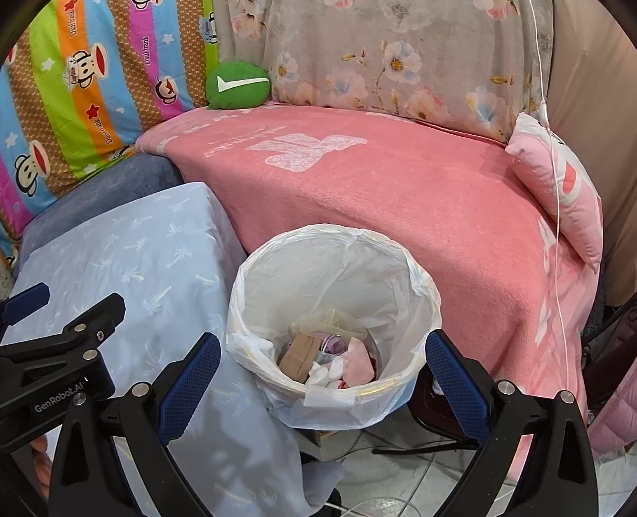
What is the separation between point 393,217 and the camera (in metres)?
0.360

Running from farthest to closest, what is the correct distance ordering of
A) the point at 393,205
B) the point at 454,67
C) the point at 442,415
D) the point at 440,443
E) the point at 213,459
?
1. the point at 440,443
2. the point at 454,67
3. the point at 442,415
4. the point at 393,205
5. the point at 213,459

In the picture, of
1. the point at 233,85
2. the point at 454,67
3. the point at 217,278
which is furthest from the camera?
the point at 233,85

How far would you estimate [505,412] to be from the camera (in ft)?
0.168

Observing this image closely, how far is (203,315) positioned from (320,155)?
1.345 feet

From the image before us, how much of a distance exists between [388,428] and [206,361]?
92.9cm

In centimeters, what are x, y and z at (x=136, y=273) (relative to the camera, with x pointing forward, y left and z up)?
(32.9, 28.7, -2.2)

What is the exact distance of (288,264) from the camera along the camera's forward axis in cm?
38.2

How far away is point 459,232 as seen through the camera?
1.093 ft

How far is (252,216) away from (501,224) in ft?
1.625

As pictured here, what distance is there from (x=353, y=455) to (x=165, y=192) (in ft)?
3.265

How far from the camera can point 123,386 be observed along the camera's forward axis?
0.648 ft

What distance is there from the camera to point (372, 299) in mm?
413

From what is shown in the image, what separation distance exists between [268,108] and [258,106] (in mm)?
188

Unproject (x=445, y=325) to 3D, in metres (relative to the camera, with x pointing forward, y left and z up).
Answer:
(0.344, -0.192, -0.101)

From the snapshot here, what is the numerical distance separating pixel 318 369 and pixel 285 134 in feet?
2.020

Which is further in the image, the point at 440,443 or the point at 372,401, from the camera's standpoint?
the point at 440,443

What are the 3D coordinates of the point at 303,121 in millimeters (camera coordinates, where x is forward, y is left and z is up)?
(779, 53, 466)

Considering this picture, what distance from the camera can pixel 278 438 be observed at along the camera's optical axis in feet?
0.638

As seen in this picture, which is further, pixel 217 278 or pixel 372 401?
pixel 217 278

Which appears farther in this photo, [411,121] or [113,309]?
[411,121]

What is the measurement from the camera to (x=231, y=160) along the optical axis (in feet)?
1.759

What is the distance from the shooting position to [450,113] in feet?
2.324
